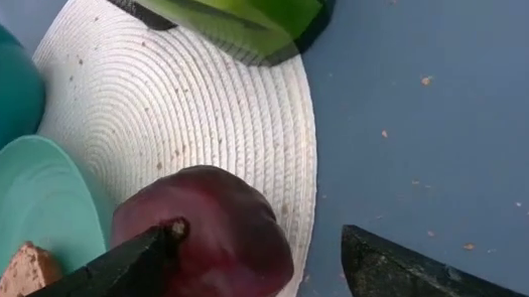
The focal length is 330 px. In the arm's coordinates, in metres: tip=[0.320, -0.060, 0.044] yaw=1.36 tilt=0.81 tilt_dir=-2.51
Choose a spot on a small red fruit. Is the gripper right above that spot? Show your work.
Small red fruit: at (210, 250)
Going straight down, the gripper lands at: (252, 237)
Gap right in the picture: about -0.004 m
Gap up in the picture: about -0.004 m
Picture right, in the arm's axes = (cos(yaw), sin(yaw)) = (cos(1.36), sin(1.36)) = (0.209, 0.978)
Picture up, in the arm's axes = (-sin(yaw), cos(yaw)) = (-0.978, 0.209)
Move = gap right * picture right + gap up * picture up = -0.004 * (0.209, 0.978) + (-0.004) * (-0.978, 0.209) = (0.003, -0.005) m
New position = tip + move = (0.320, -0.060) + (0.003, -0.005) = (0.323, -0.065) m
Distance to move = sqrt(0.003^2 + (-0.005)^2) = 0.006 m
Lined up (within 0.02 m)? 0.006 < 0.02, so yes
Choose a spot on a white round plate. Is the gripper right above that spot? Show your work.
White round plate: at (188, 119)
Going straight down, the gripper lands at: (252, 237)
Gap right in the picture: about -0.075 m
Gap up in the picture: about 0.069 m
Picture right, in the arm's axes = (cos(yaw), sin(yaw)) = (cos(1.36), sin(1.36)) = (0.209, 0.978)
Picture up, in the arm's axes = (-sin(yaw), cos(yaw)) = (-0.978, 0.209)
Move = gap right * picture right + gap up * picture up = -0.075 * (0.209, 0.978) + 0.069 * (-0.978, 0.209) = (-0.083, -0.059) m
New position = tip + move = (0.320, -0.060) + (-0.083, -0.059) = (0.237, -0.119) m
Distance to move = sqrt((-0.083)^2 + (-0.059)^2) = 0.102 m
Lined up (within 0.02 m)? 0.102 >= 0.02, so no
